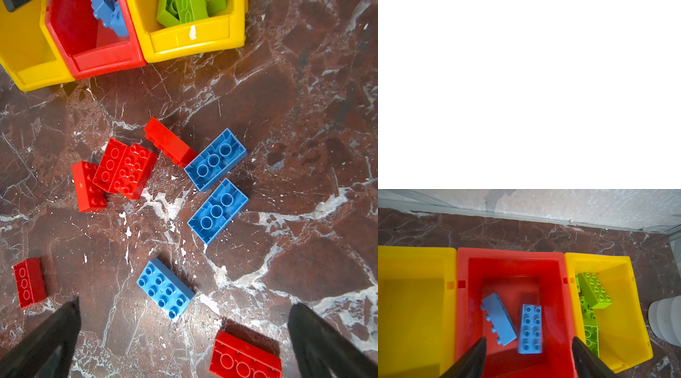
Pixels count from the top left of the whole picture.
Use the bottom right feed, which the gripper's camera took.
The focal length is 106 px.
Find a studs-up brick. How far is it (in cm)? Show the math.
Position in the image: (530, 328)
Edge pixels: (520, 329), (541, 329)
Size in the image = 541 − 520 = 21 px
Actual size ≈ 3.1 cm
Distance = focal length × actual size ÷ size in the image = 106 × 3.1 ÷ 21 = 15.6 cm
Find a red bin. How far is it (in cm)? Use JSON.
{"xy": [509, 254], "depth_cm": 11.6}
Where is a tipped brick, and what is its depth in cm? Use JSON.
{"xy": [499, 318], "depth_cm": 14.3}
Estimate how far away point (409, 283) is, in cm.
14.9
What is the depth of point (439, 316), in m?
0.152
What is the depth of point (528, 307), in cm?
16.4
